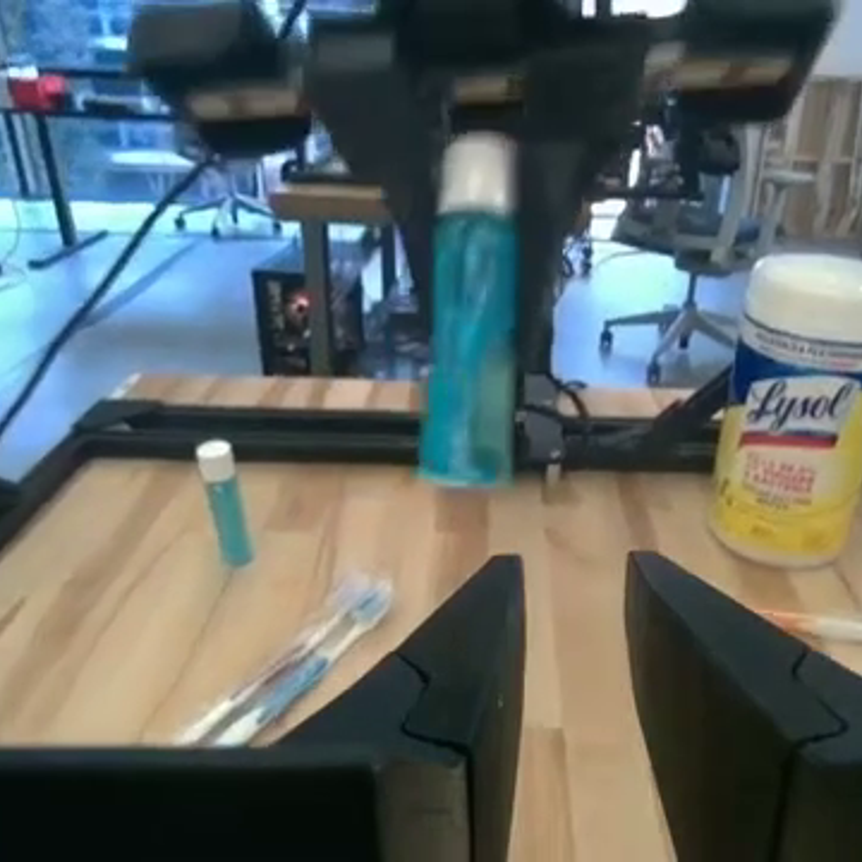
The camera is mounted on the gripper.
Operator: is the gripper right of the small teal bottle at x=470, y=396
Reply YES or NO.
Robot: YES.
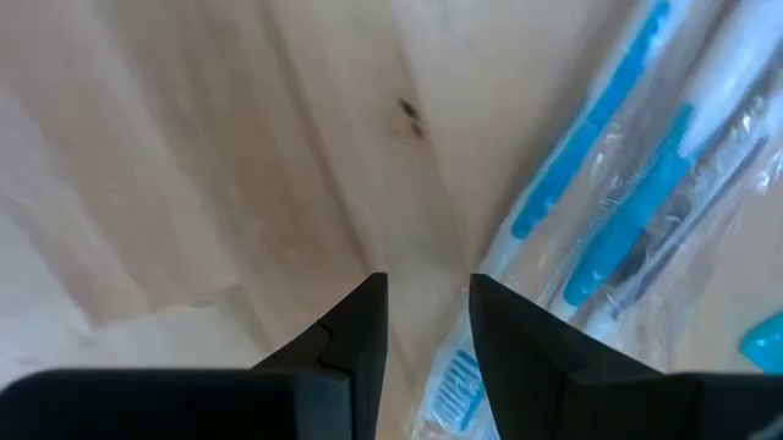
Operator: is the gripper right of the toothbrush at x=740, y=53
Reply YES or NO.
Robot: NO.
